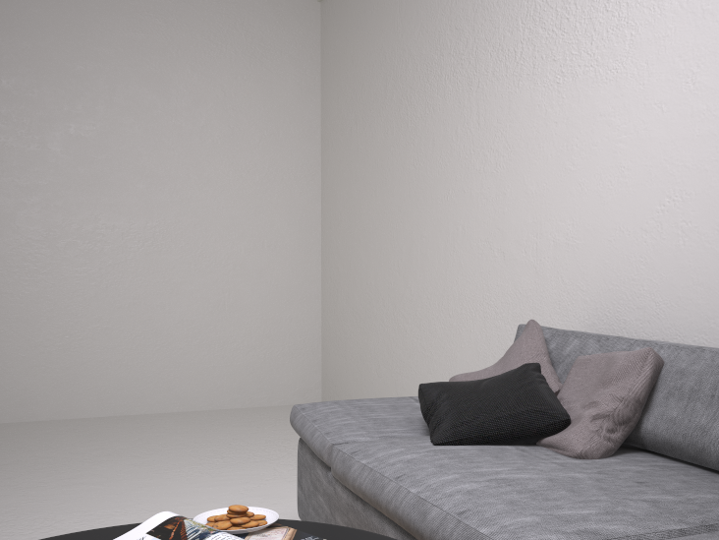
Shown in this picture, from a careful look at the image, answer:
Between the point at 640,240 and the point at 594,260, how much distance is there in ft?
0.92

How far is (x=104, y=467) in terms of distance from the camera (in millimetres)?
4350

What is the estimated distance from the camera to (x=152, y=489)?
12.8 ft

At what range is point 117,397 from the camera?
5932mm

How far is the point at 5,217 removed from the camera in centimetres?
571

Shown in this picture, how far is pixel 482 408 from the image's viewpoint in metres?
2.49

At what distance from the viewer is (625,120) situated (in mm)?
3110

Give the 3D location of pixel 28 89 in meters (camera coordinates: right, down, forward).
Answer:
(-2.09, -1.14, 5.76)

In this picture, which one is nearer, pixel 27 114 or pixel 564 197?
pixel 564 197

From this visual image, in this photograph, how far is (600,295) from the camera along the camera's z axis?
3236mm

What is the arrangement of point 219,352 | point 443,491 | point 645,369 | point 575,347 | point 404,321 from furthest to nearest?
point 219,352 > point 404,321 > point 575,347 > point 645,369 > point 443,491

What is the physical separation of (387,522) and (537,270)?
1.73 m

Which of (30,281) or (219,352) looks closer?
(30,281)

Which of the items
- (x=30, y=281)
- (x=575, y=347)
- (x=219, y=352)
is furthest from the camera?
(x=219, y=352)

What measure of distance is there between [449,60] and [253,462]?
7.44ft

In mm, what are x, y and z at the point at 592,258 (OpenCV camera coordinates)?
(894, -46, 3286)

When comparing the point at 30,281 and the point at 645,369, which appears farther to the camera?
the point at 30,281

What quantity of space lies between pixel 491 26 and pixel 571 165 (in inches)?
38.2

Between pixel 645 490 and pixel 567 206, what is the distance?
1689 millimetres

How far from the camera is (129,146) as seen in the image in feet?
19.6

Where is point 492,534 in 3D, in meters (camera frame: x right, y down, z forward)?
(0.27, 0.53, 1.71)

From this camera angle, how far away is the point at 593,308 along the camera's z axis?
10.7 ft

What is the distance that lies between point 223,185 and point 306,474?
3.66 meters
